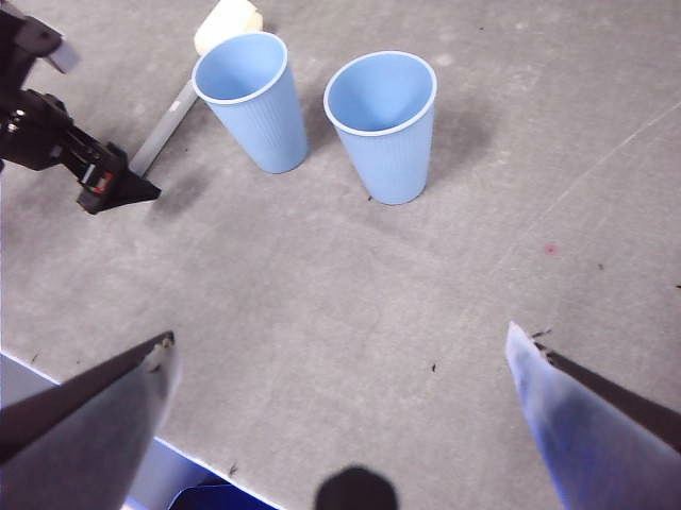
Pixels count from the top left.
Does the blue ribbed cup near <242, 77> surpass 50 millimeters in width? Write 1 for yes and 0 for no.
1
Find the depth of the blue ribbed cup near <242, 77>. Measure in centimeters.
~43.4 centimeters
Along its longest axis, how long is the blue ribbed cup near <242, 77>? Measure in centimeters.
~11.9 centimeters
